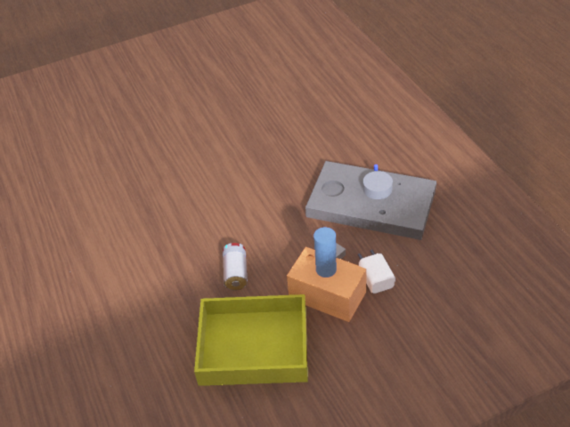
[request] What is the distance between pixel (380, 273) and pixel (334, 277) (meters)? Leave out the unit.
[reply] 0.07
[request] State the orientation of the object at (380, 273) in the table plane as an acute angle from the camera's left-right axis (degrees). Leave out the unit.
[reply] 71
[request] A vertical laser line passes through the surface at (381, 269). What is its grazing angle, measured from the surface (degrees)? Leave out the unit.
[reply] 89
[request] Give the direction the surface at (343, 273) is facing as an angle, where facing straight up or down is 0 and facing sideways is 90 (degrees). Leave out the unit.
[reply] 0
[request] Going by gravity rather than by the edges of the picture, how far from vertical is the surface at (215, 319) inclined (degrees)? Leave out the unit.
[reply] 90
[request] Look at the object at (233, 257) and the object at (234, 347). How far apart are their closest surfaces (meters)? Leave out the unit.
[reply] 0.04
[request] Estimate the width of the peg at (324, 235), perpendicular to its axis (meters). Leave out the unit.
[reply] 0.03
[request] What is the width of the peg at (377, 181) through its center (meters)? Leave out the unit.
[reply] 0.04
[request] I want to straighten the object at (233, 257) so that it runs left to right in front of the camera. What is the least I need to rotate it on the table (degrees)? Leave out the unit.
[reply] 85
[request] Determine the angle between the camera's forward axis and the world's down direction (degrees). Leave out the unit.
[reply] 43
